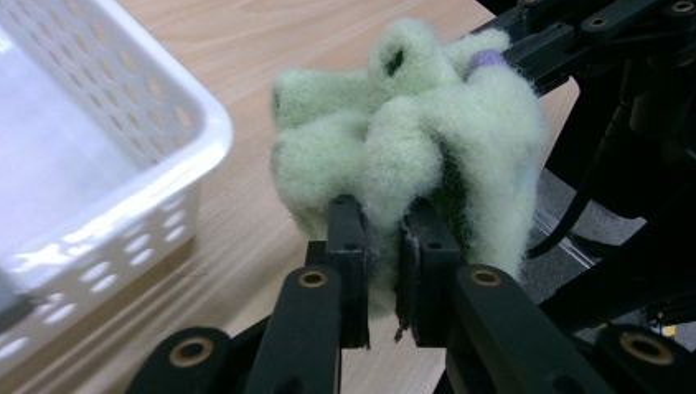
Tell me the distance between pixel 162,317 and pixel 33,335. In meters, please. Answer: 0.041 m
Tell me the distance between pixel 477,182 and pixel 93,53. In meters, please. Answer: 0.148 m
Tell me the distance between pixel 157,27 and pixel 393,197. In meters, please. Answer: 0.226 m
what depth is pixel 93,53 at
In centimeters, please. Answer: 13.6 cm
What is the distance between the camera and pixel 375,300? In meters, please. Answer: 0.096 m
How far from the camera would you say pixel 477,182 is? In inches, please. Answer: 3.2 in
